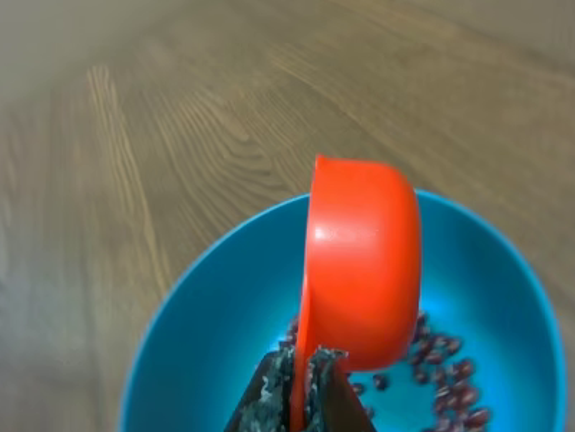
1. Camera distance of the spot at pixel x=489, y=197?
32.0 centimetres
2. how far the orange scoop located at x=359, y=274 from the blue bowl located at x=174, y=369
13.8 centimetres
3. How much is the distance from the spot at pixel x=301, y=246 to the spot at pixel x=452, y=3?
37.7 centimetres
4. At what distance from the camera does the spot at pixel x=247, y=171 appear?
44.9 centimetres
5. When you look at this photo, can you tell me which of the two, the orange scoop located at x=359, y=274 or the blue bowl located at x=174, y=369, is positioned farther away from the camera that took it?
The blue bowl
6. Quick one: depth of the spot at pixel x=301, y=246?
24.7 centimetres
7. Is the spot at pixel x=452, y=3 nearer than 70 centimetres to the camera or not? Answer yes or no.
Yes
